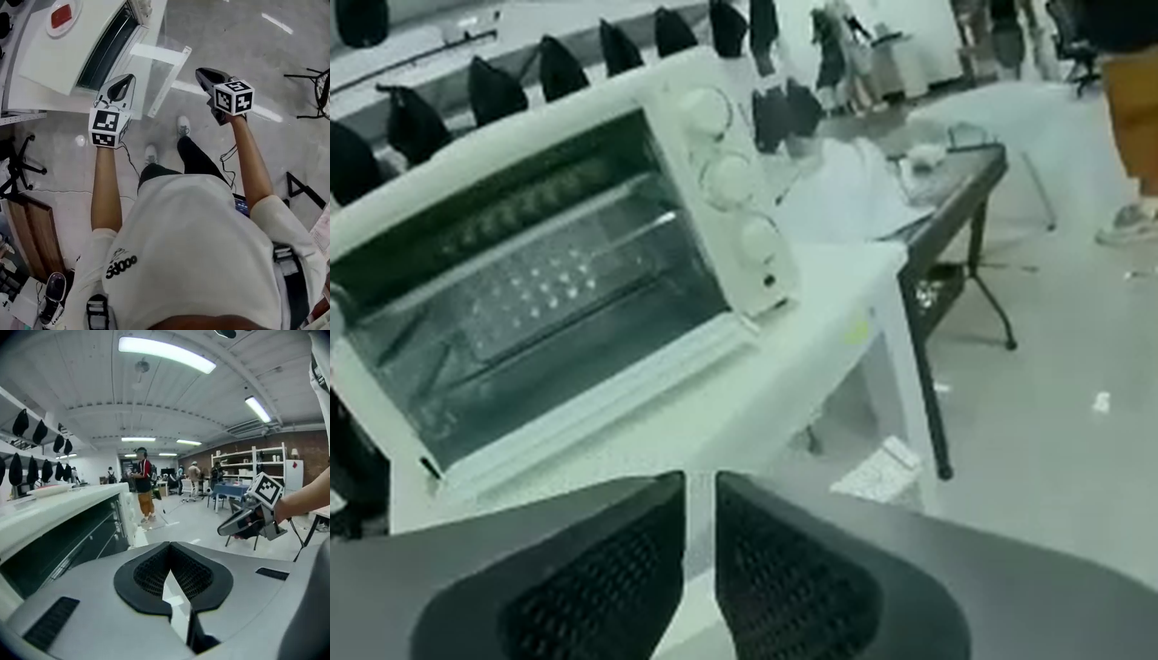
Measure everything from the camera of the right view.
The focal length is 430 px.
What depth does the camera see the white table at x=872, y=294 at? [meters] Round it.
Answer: around 0.46 m
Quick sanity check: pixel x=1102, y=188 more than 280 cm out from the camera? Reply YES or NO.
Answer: NO
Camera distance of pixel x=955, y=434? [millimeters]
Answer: around 1161 mm
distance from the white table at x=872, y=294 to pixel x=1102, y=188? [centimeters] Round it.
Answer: around 234 cm
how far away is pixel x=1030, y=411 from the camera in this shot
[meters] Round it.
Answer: around 1.11 m
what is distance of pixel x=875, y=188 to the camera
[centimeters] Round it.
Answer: around 84 cm
